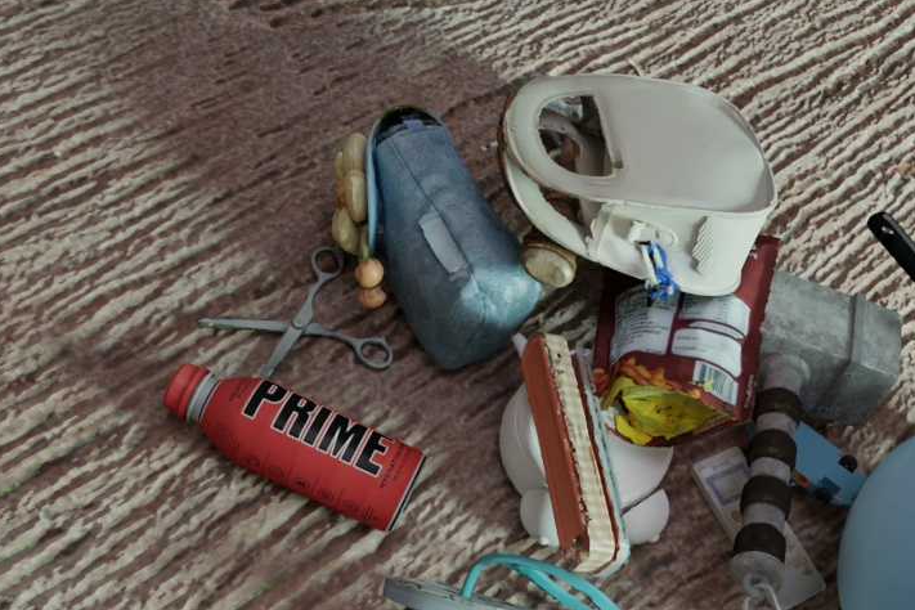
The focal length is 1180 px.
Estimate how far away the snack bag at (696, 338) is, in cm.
87.9
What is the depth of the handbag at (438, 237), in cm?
89.3
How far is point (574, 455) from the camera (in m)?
0.768
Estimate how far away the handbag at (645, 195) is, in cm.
87.3
